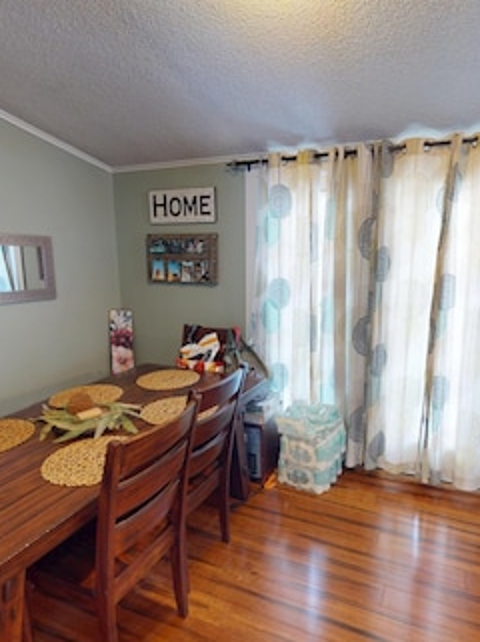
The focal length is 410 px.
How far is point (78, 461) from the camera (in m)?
1.427
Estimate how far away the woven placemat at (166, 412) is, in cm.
192.0
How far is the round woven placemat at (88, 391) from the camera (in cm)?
214.0
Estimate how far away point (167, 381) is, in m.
2.441
